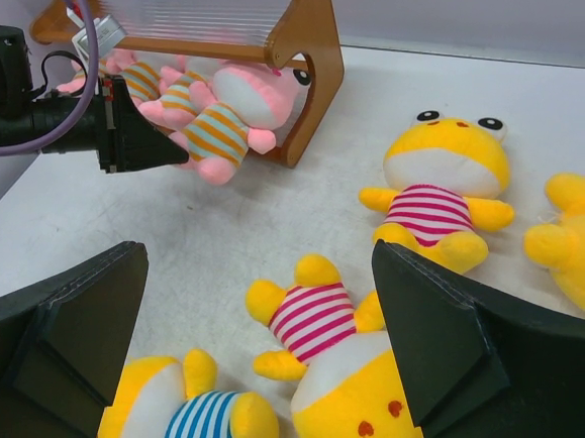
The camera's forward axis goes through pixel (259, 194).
Question: Output the position of the pink toy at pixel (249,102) relative to the camera: x, y, z in millimeters, axes x forward, y right, z up.
Answer: (468, -12, 108)

